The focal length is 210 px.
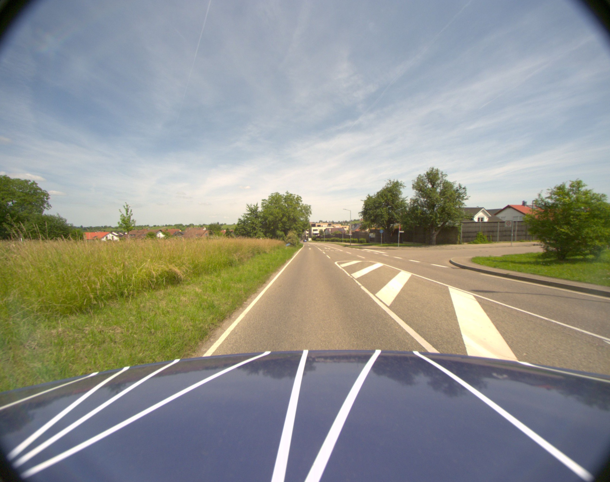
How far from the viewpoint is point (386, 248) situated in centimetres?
3228

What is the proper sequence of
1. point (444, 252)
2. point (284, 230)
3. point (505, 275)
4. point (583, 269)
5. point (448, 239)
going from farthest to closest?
1. point (284, 230)
2. point (448, 239)
3. point (444, 252)
4. point (583, 269)
5. point (505, 275)

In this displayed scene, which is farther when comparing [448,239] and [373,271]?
[448,239]

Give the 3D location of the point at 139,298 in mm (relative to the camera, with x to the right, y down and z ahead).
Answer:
(-3541, 1172, 4550)

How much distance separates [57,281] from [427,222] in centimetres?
3521

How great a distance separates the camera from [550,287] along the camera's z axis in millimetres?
6940

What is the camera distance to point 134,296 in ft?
14.5

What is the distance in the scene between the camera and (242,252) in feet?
40.3

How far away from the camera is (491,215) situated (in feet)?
149

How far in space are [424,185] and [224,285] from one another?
31085 millimetres

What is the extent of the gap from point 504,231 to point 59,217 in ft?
268

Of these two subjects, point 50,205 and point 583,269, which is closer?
point 583,269

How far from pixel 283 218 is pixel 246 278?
139 feet

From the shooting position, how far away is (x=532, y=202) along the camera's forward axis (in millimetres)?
12132

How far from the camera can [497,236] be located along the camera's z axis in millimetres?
31994

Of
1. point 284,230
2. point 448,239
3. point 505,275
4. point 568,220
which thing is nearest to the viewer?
point 505,275

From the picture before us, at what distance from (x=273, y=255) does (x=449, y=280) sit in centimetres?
1293

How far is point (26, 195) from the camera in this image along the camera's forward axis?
149ft

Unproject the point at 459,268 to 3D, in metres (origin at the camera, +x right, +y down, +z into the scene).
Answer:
(8.57, 1.39, 11.95)

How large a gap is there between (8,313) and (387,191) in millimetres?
45193

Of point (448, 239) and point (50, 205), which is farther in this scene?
point (50, 205)

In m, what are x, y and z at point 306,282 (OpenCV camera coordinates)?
(0.02, 1.53, 8.50)

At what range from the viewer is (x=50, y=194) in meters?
49.1
